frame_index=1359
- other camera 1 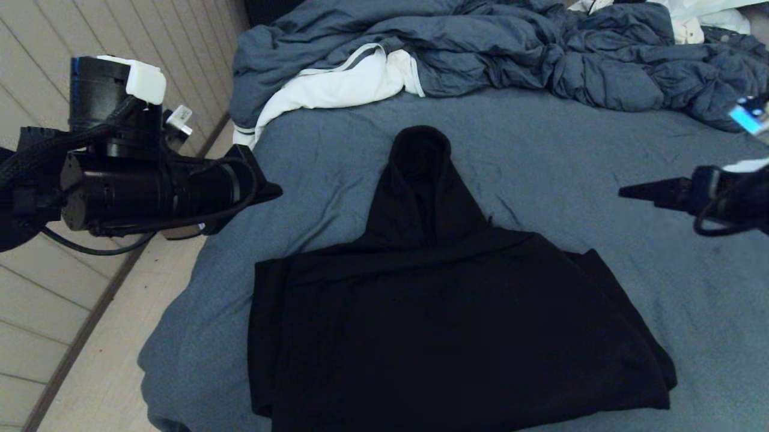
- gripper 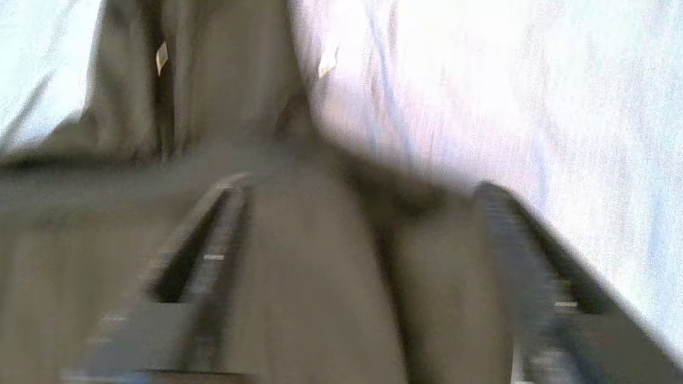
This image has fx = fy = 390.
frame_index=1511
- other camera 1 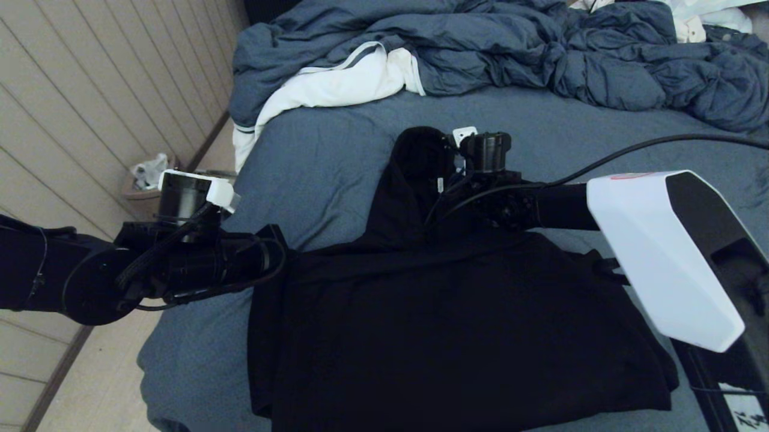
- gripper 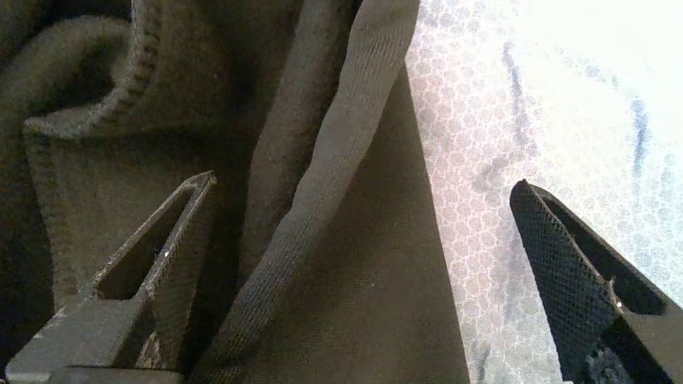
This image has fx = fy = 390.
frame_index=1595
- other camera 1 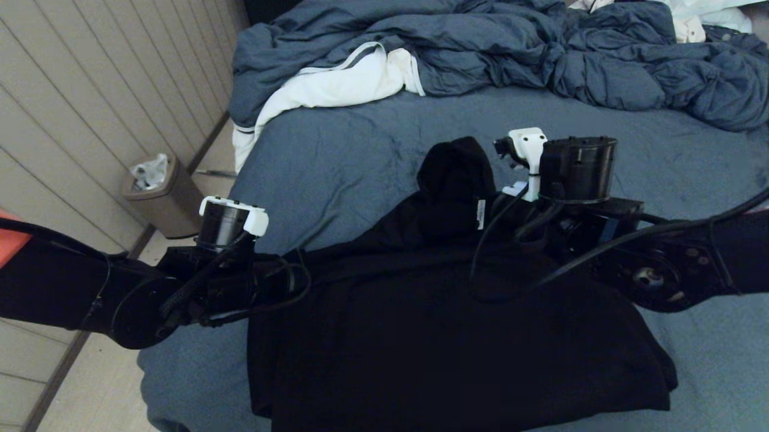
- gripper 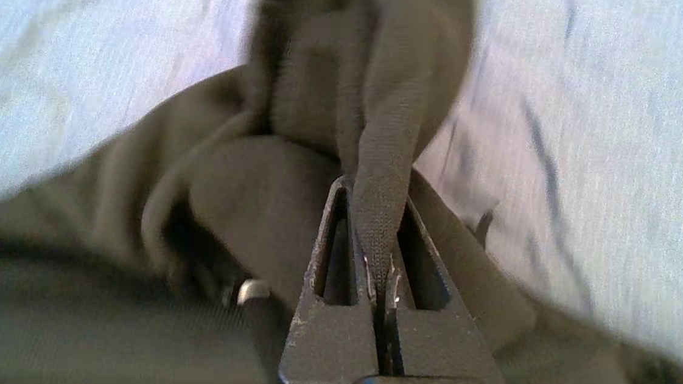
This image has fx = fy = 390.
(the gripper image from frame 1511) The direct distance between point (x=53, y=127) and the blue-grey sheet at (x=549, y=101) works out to 19 cm.
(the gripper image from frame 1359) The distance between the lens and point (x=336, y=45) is 34 cm.
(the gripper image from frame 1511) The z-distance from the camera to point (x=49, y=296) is 11 cm.
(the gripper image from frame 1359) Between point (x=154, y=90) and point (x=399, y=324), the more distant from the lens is point (x=154, y=90).
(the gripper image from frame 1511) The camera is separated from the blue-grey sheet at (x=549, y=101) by 18 cm.
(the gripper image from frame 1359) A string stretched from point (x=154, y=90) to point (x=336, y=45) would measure 18 cm.
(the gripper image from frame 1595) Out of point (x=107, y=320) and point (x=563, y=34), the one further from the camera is point (x=563, y=34).
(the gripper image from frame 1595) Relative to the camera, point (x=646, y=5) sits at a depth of 30 cm.
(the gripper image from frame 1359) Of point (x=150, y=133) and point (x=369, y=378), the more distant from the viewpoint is point (x=150, y=133).
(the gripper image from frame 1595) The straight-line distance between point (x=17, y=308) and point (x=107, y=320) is 5 cm.
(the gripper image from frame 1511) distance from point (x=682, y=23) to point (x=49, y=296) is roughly 30 cm
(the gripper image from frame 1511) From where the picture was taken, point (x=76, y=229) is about 12 cm away.
